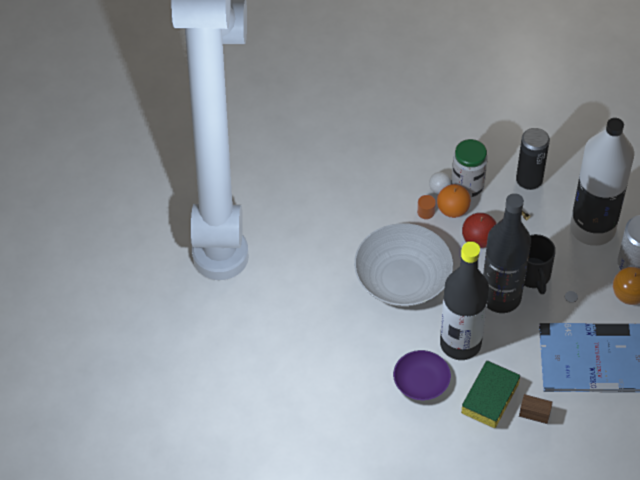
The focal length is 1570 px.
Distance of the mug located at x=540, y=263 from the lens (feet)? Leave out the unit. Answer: 9.3
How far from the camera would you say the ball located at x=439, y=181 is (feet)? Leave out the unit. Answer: 9.9
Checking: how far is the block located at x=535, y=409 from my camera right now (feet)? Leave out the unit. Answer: 9.0
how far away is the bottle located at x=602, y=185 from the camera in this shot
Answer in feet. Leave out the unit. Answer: 9.2
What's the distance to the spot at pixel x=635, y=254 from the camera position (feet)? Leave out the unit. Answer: 9.4
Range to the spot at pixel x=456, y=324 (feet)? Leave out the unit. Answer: 9.0
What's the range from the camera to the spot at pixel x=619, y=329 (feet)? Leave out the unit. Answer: 9.3
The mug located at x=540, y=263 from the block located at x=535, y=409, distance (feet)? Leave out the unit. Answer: 0.9
